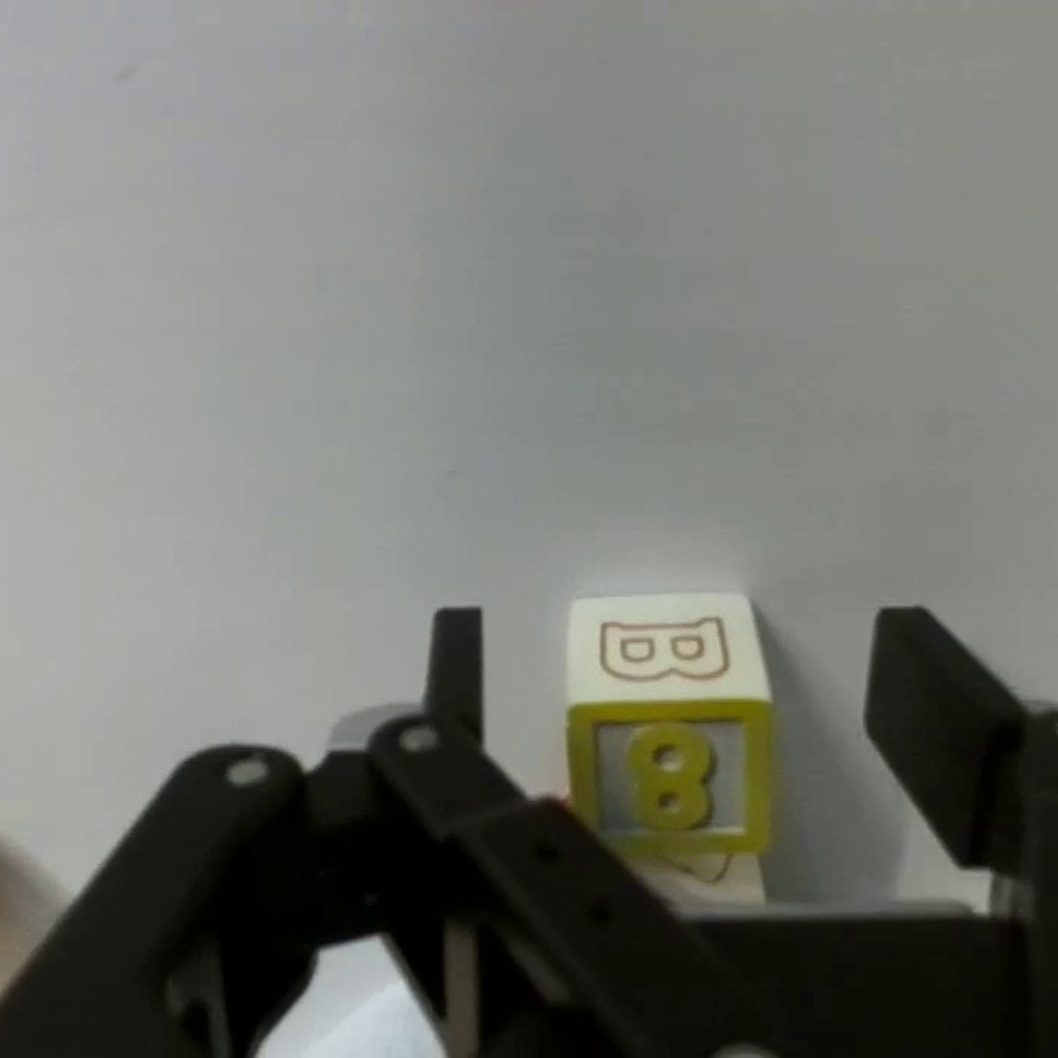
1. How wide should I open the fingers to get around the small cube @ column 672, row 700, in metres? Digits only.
0.029
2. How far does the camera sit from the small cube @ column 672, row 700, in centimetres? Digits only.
15.3
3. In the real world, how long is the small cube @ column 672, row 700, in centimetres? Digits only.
4.1
